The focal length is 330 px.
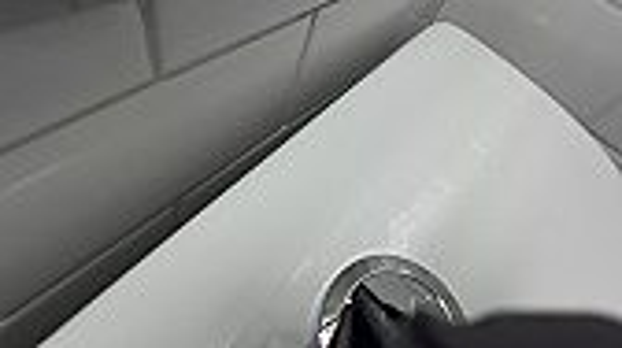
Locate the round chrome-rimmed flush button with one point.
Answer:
[412, 286]

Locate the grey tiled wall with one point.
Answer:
(138, 138)

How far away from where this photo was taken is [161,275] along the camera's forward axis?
0.712 ft
